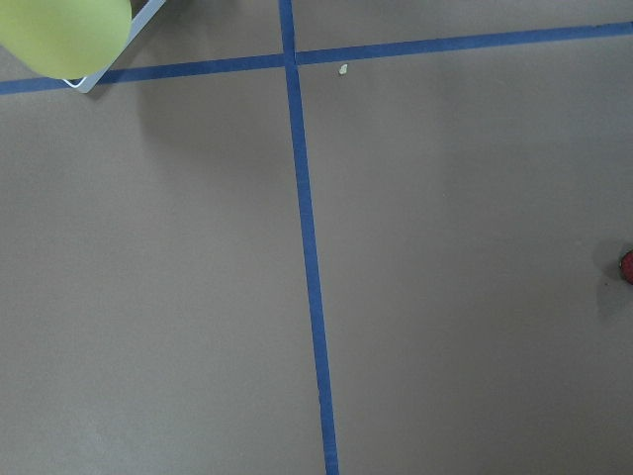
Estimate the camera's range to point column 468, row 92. About 35 centimeters
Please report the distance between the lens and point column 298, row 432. About 35 centimeters
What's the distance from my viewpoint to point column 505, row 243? About 35 centimeters
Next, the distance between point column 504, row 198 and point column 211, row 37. About 25 centimeters
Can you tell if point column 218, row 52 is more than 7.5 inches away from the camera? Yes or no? Yes
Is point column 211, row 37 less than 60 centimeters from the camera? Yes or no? Yes
